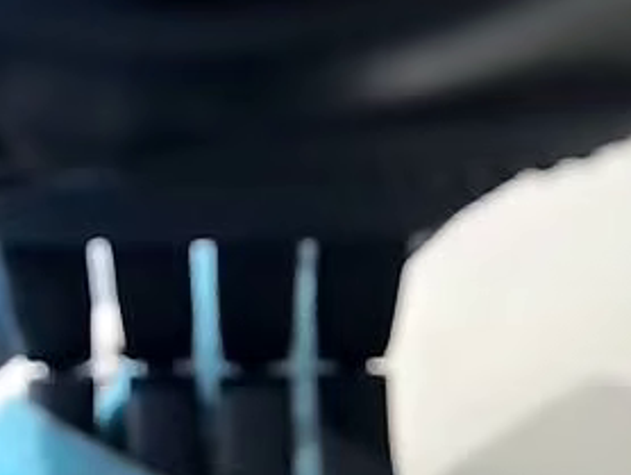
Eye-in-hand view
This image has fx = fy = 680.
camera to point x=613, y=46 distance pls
Point x=613, y=46 is at a depth of 0.069 m.
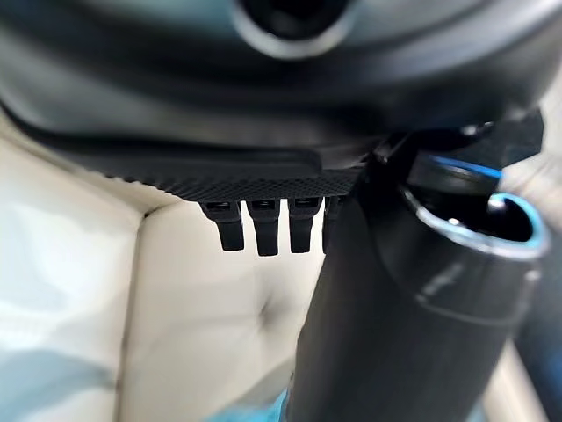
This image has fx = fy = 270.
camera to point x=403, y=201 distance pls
Point x=403, y=201 is at a depth of 0.057 m.
